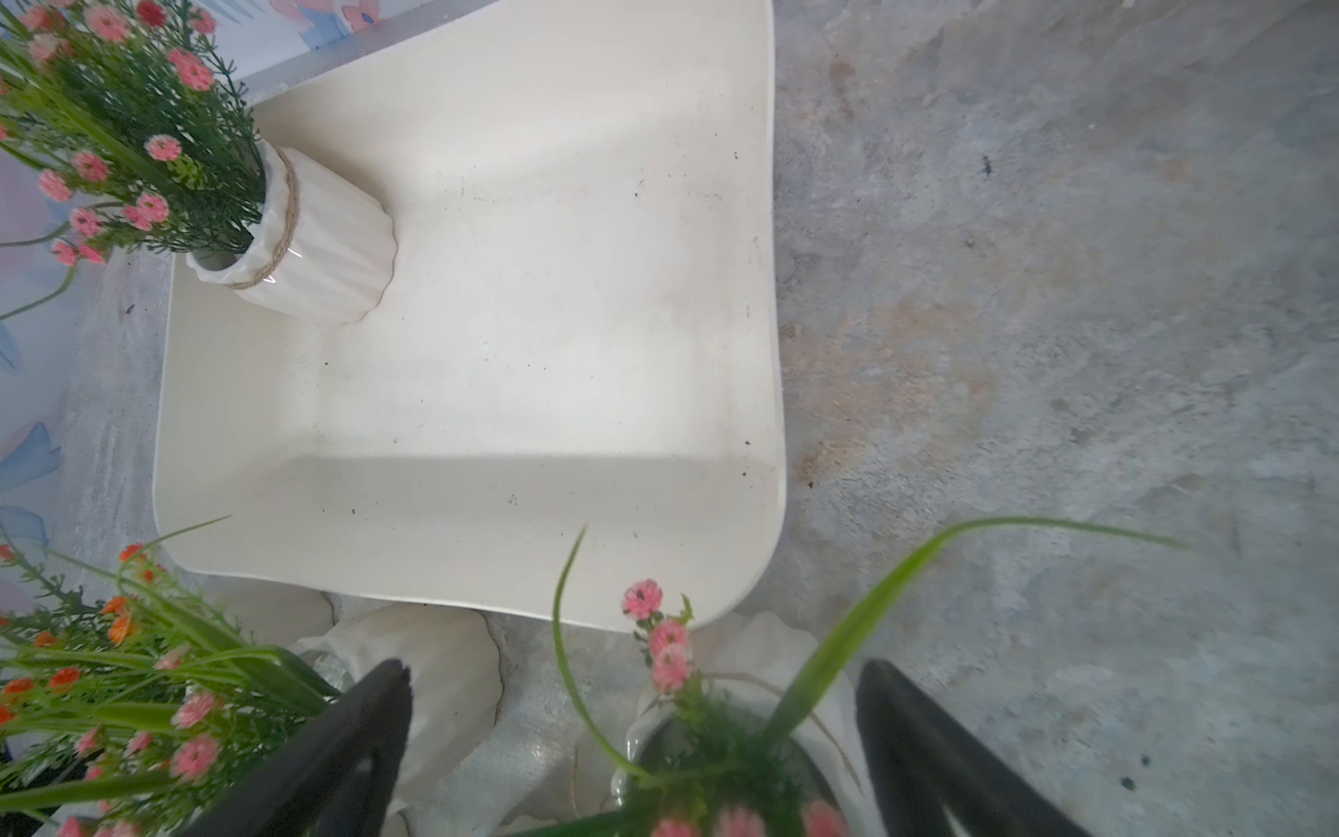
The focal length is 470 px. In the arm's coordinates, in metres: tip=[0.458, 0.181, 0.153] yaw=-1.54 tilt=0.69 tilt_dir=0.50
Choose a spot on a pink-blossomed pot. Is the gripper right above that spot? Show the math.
Pink-blossomed pot: pixel (314, 266)
Where the gripper would land: (669, 659)
Offset right in the picture ≈ -0.238 m
Offset up in the picture ≈ 0.157 m
Picture right, in the arm's axes = (cos(yaw), sin(yaw)) = (cos(-1.54), sin(-1.54)) = (0.031, -1.000)
Picture up, in the arm's axes = (-sin(yaw), cos(yaw)) = (1.000, 0.031)
Move = offset right × picture right + offset up × picture up = -0.238 × (0.031, -1.000) + 0.157 × (1.000, 0.031) = (0.150, 0.243) m
Goal = tip + move = (0.458, 0.181) + (0.150, 0.243) = (0.608, 0.424) m
Distance to move = √(0.150² + 0.243²) = 0.286 m
Lined up (within 0.02 m)? 0.286 ≥ 0.02, so no
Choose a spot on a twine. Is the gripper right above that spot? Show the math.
Twine: pixel (290, 176)
Where the gripper would land: (669, 659)
Offset right in the picture ≈ -0.228 m
Offset up in the picture ≈ 0.193 m
Picture right, in the arm's axes = (cos(yaw), sin(yaw)) = (cos(-1.54), sin(-1.54)) = (0.031, -1.000)
Picture up, in the arm's axes = (-sin(yaw), cos(yaw)) = (1.000, 0.031)
Move = offset right × picture right + offset up × picture up = -0.228 × (0.031, -1.000) + 0.193 × (1.000, 0.031) = (0.186, 0.234) m
Goal = tip + move = (0.458, 0.181) + (0.186, 0.234) = (0.644, 0.415) m
Distance to move = √(0.186² + 0.234²) = 0.299 m
Lined up (within 0.02 m)? 0.299 ≥ 0.02, so no
